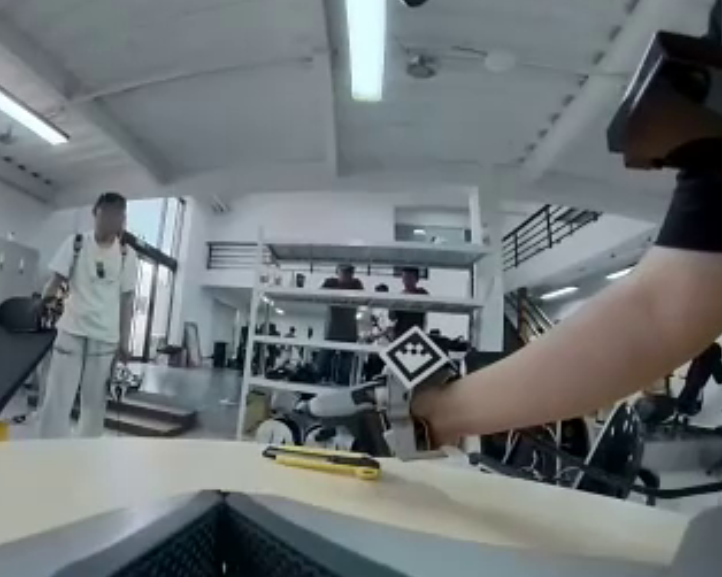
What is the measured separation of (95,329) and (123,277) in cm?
37.0

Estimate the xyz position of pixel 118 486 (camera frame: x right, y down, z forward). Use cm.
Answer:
(-23.2, 20.7, 25.9)

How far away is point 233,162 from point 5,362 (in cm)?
322.6

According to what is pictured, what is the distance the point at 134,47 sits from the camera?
181.5cm

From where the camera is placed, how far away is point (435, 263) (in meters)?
3.491

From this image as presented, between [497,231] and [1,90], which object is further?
[497,231]

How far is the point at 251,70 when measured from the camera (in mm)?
2278

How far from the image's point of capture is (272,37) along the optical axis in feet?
6.634

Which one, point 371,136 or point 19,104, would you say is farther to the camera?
point 371,136

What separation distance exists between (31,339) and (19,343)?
0.056 m

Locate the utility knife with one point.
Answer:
(320, 460)

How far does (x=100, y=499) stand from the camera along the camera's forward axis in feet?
0.725

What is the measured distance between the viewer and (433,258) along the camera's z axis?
132.15 inches

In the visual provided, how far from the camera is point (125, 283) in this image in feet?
5.497

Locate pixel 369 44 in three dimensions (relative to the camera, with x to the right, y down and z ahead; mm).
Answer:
(130, -1312, 1784)

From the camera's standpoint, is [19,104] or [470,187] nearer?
[19,104]

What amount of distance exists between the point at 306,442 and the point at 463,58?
9.605 ft

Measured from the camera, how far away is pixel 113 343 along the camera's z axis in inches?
60.45
